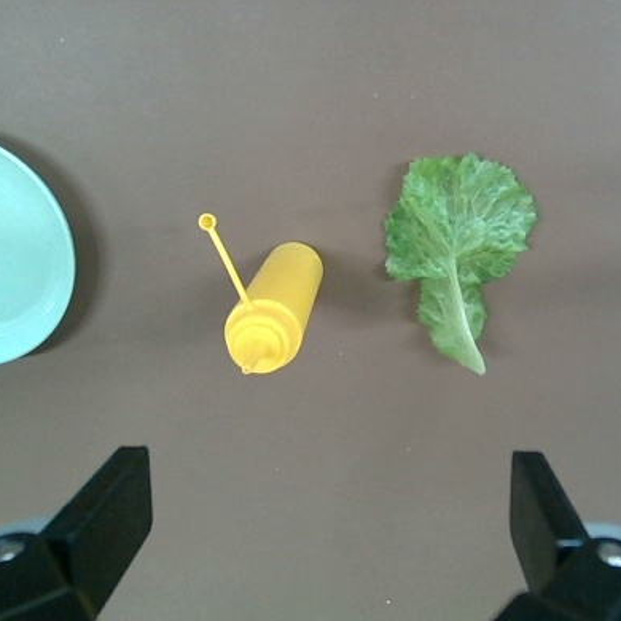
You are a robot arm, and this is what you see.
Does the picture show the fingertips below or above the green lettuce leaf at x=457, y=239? Below.
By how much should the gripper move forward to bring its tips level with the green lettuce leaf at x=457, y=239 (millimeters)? 322mm.
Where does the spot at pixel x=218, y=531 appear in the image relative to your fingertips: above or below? Below.
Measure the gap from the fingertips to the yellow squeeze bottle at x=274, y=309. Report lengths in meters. 0.210m.
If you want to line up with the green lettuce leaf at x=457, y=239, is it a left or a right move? Right.
